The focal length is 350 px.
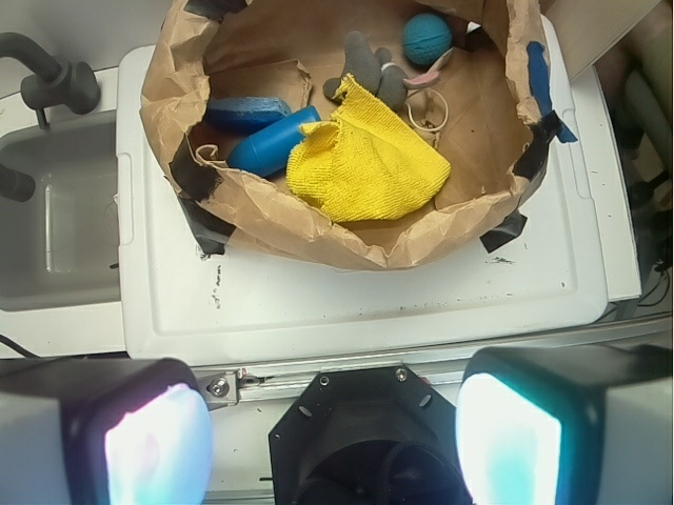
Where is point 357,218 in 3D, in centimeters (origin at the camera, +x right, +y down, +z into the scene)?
(2.6, -2.7, 24.2)

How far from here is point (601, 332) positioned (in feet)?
0.915

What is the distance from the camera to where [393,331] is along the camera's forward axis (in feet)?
0.929

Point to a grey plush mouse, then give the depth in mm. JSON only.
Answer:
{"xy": [363, 62], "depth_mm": 252}

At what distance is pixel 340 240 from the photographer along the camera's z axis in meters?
0.158

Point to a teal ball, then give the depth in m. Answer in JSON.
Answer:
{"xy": [428, 39], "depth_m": 0.266}

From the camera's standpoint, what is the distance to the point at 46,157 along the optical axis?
341 millimetres

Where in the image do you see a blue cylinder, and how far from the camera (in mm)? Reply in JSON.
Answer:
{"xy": [270, 141], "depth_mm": 260}

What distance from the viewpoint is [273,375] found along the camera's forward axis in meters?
0.283

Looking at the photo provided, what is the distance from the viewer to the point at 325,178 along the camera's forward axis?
0.236 metres

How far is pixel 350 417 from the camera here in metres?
0.235

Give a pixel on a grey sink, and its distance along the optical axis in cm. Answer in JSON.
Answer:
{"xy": [58, 226], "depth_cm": 34.6}

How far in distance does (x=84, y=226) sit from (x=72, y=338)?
0.116 m

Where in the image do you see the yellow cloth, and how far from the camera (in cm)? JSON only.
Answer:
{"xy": [363, 164], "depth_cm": 23.3}

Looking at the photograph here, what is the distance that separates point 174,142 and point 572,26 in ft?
1.120

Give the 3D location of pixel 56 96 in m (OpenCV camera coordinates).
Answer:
(-0.244, -0.149, 0.297)

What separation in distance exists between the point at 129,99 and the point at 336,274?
0.816 feet

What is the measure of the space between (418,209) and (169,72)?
0.194m

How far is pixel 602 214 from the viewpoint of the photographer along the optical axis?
28.9cm

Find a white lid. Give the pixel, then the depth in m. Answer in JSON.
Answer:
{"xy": [370, 299], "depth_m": 0.286}

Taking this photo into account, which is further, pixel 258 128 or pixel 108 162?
pixel 108 162

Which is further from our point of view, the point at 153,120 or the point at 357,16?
the point at 357,16

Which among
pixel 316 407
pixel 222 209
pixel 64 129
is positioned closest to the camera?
pixel 222 209
